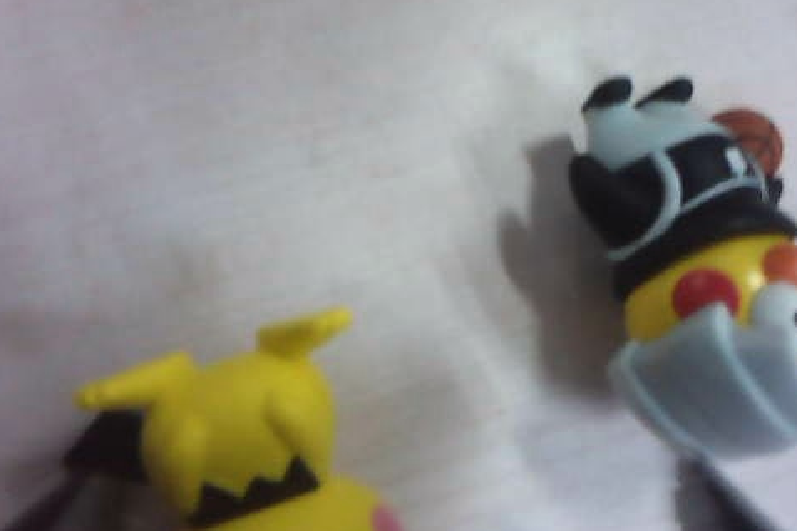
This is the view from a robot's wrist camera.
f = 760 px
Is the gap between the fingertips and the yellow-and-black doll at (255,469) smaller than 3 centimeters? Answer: Yes.
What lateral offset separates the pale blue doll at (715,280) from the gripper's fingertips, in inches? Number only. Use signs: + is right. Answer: 1.7
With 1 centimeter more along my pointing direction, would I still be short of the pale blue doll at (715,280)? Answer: Yes.
